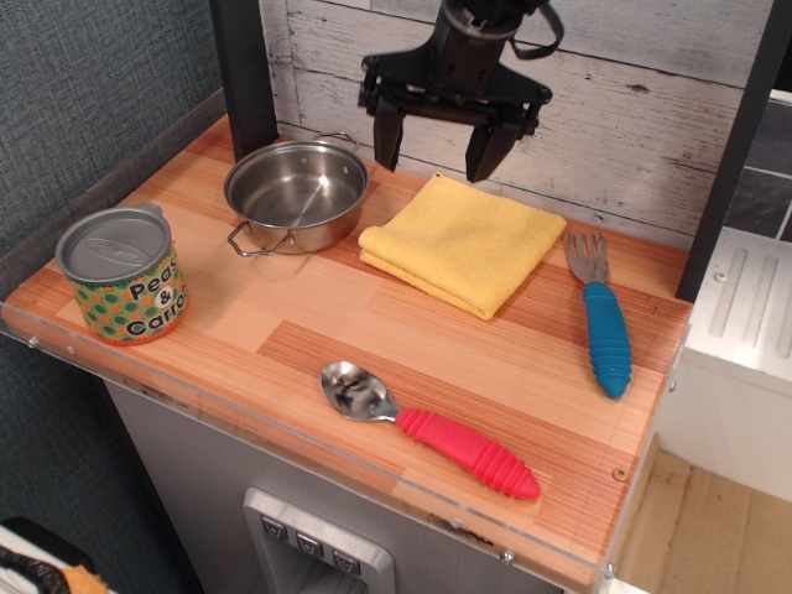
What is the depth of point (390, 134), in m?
0.418
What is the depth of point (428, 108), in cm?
41.3
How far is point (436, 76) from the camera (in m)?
0.388
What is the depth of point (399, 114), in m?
0.405
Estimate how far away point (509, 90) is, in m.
0.403
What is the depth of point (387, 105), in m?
0.402
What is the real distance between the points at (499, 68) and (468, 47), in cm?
4.6
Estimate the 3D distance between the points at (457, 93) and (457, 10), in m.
0.047
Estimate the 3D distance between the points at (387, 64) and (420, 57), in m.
0.020
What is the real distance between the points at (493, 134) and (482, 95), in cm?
2.6
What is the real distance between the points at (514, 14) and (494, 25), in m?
0.015
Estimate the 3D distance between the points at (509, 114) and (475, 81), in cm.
3.5
